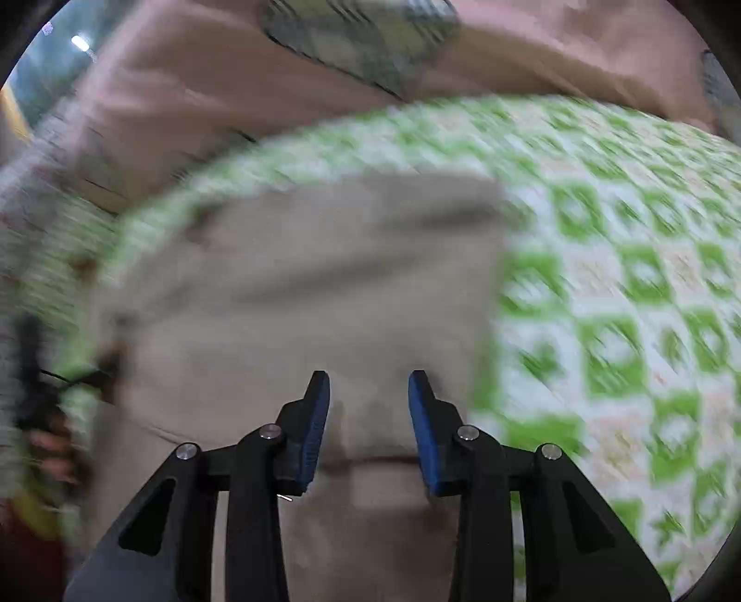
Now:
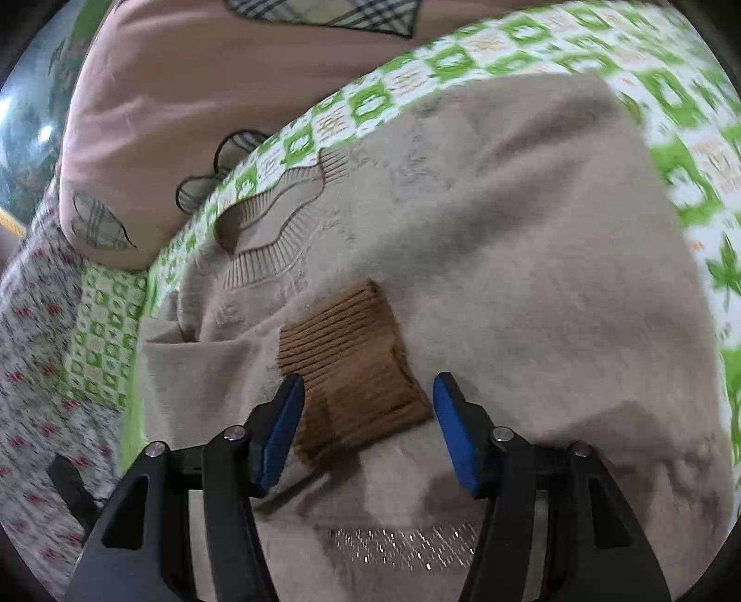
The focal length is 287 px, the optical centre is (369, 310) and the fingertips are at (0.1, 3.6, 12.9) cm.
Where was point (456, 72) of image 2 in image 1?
[412, 144]
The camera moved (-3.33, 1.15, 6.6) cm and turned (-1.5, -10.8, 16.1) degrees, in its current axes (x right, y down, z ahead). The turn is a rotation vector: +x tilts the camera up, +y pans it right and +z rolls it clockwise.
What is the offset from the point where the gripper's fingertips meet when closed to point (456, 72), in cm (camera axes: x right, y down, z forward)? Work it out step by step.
Same point in image 1: (412, 144)
Lens distortion: too large to triangulate
Depth by eye ≈ 15.5 cm
Right of the camera ≈ 6.6 cm
Down from the camera ≈ -18.2 cm
Offset = (right, down, depth) - fingertips = (6.6, -18.2, 15.5) - (0.1, 3.6, 12.9) = (6.5, -21.8, 2.6) cm
Between the fingers? no
